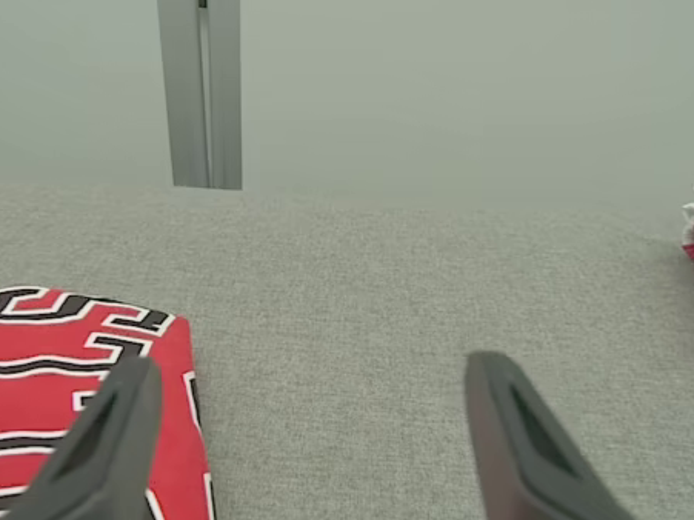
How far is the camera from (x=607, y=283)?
0.395 meters

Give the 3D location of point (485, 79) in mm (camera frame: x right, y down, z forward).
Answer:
(128, -168, 740)

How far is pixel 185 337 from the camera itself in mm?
271

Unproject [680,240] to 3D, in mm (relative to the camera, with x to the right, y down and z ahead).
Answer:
(187, -10, 448)

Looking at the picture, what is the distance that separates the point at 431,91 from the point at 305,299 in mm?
443

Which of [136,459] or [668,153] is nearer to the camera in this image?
[136,459]

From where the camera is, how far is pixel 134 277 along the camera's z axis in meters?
0.359

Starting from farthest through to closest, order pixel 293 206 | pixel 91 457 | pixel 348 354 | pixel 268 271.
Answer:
1. pixel 293 206
2. pixel 268 271
3. pixel 348 354
4. pixel 91 457

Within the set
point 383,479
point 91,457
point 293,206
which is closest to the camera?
point 91,457

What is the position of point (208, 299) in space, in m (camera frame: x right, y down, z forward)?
(-0.064, 0.018, 0.347)

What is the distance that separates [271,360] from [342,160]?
1.622 ft

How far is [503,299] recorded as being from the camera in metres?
0.370

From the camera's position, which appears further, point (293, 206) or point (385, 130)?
point (385, 130)

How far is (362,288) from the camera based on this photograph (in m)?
0.367

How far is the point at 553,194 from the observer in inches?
30.90

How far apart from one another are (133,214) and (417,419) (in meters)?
0.227

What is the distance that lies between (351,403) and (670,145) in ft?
1.919

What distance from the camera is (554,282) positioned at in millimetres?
390

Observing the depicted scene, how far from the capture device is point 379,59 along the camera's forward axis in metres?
0.736

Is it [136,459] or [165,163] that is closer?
[136,459]

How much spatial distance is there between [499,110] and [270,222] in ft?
1.270

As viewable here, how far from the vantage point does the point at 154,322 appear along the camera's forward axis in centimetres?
27.2

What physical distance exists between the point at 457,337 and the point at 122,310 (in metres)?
0.145
